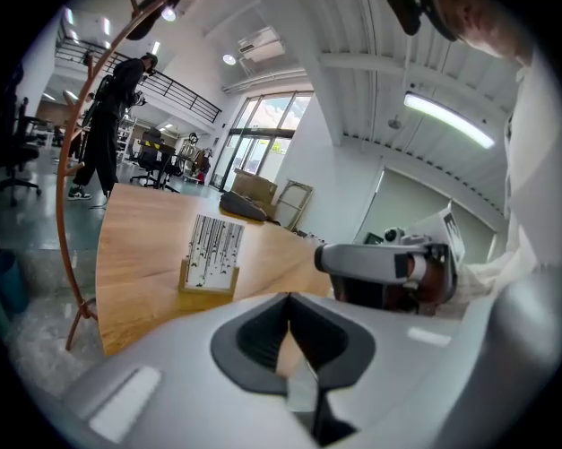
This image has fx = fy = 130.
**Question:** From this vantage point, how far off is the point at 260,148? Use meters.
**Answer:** 4.15 meters.

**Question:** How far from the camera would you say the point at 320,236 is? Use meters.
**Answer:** 2.91 meters.

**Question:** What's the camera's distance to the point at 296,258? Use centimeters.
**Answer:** 57 centimeters.

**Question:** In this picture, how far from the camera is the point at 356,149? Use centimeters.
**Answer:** 258 centimeters.

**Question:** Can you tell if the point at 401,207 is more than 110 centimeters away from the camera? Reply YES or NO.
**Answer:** YES.

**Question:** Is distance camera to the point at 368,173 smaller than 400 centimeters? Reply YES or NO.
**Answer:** YES.

